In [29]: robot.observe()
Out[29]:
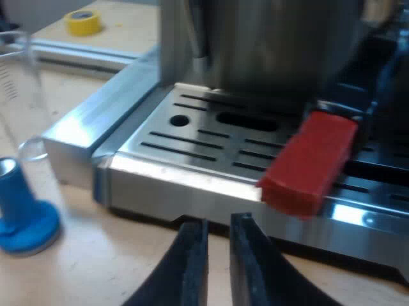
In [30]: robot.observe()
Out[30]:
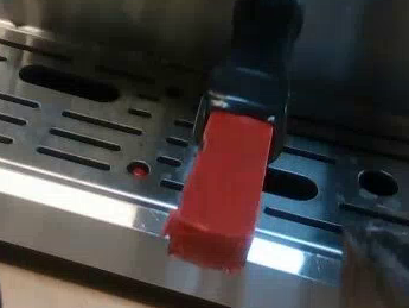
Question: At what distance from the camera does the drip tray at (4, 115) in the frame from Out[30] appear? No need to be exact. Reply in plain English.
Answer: Its depth is about 14 inches.

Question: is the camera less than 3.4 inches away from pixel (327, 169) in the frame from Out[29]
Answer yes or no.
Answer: No

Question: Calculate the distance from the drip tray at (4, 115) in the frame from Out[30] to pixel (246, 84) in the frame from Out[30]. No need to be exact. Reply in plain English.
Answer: 7 inches

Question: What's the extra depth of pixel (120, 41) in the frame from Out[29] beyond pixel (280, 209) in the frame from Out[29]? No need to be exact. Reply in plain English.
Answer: It's 19 inches deeper.

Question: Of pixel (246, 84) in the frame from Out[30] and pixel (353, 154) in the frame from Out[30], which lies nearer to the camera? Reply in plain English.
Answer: That would be pixel (246, 84) in the frame from Out[30].

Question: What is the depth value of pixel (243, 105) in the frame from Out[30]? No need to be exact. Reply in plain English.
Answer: Looks like 9 inches.

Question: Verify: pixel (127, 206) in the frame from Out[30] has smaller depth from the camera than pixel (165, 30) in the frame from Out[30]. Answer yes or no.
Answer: Yes

